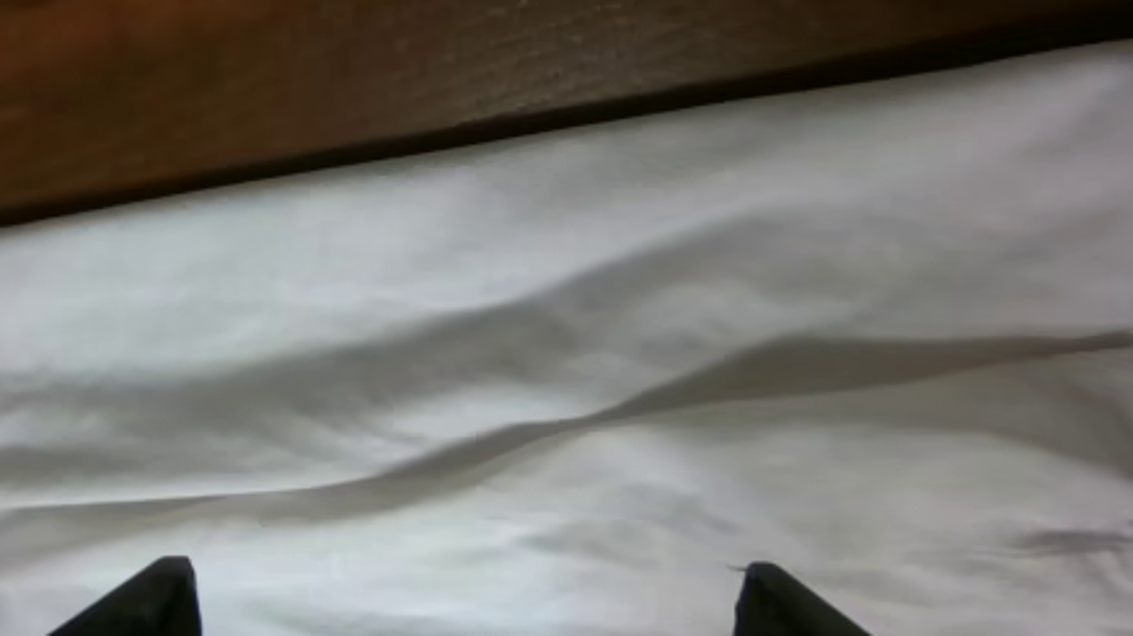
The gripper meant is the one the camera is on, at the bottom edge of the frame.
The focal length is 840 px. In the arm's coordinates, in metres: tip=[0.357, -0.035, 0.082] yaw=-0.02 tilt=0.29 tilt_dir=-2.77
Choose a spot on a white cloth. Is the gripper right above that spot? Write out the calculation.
White cloth: pixel (857, 334)
Where the gripper would land: (594, 264)
Error right in the picture ≈ 0.052 m
Error up in the picture ≈ -0.006 m
Picture right, in the arm's axes = (cos(yaw), sin(yaw)) = (cos(-0.02), sin(-0.02)) = (1.000, -0.020)
Picture up, in the arm's axes = (-sin(yaw), cos(yaw)) = (0.020, 1.000)
Move = error right × picture right + error up × picture up = 0.052 × (1.000, -0.020) + (-0.006) × (0.020, 1.000) = (0.052, -0.007) m
Goal = tip + move = (0.357, -0.035) + (0.052, -0.007) = (0.409, -0.042) m
Distance to move = √(0.052² + (-0.007)²) = 0.052 m
Lined up (within 0.02 m)? 0.052 ≥ 0.02, so no
